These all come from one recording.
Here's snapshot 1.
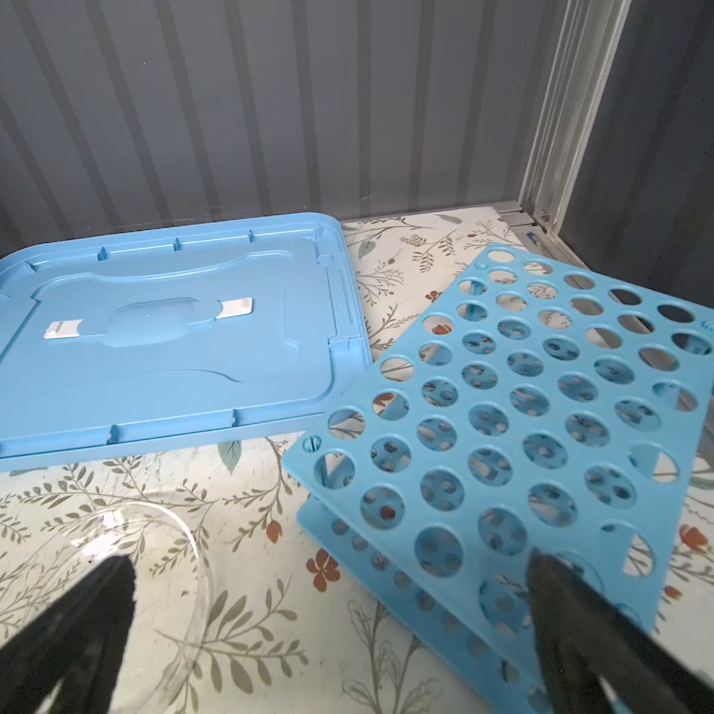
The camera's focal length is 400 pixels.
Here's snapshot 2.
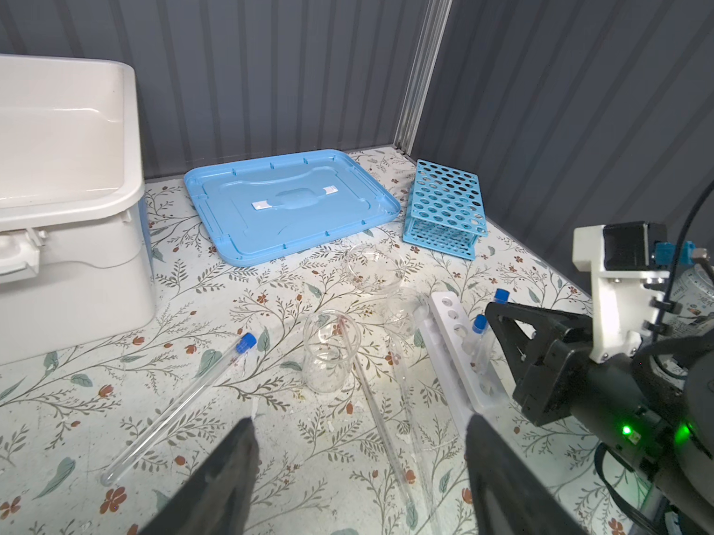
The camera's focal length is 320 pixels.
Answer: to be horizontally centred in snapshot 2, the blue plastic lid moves right.
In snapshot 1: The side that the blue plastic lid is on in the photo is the left.
